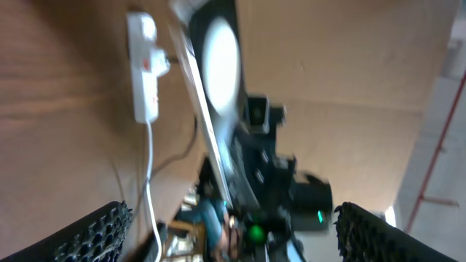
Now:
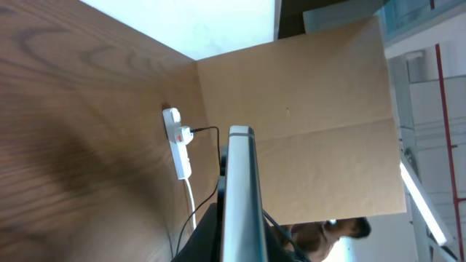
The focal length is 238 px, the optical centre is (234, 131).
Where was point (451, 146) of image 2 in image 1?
[439, 149]
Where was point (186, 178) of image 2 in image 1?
[149, 123]
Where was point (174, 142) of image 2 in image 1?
[137, 68]
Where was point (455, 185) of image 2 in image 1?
[425, 185]
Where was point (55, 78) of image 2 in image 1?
out of view
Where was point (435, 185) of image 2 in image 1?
[407, 180]
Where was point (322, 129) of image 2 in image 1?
[335, 102]
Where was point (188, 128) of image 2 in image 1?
[162, 53]
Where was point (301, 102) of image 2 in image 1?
[321, 61]
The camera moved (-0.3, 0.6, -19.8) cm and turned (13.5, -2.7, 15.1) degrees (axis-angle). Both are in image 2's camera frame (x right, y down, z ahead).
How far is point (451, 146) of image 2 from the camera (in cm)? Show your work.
In image 1: (439, 149)
Lens distortion: small
With the camera's turn undone = (439, 149) rotated by (-13.5, 2.7, -15.1) degrees = (469, 148)
Parallax in x = 469 - 451 = 18 px
Pixels from centre = 469 - 234 = 235 px
Depth = (focal length · move right - pixels from centre · move ahead) / parallax = (238 · (-0.3) - 235 · (-19.8)) / 18 = (-71.4 - (-4653)) / 18 = 4581.6 / 18 = 254.5 cm
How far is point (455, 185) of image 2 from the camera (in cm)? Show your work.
In image 1: (425, 185)
Lens distortion: small
With the camera's turn undone = (425, 185) rotated by (-13.5, 2.7, -15.1) degrees = (473, 190)
Parallax in x = 473 - 455 = 18 px
Pixels from centre = 473 - 234 = 239 px
Depth = (focal length · move right - pixels from centre · move ahead) / parallax = (238 · (-0.3) - 239 · (-19.8)) / 18 = (-71.4 - (-4732.2)) / 18 = 4660.8 / 18 = 258.9 cm
